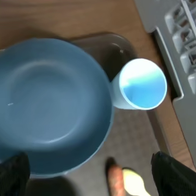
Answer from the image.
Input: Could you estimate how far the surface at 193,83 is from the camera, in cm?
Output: 32.0 cm
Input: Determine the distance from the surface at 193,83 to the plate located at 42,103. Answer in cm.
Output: 26.5 cm
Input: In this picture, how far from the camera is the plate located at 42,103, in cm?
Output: 29.6 cm
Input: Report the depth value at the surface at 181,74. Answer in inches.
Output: 13.1 in
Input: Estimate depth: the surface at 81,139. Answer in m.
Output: 0.293 m
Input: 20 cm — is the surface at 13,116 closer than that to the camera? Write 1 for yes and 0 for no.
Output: 0
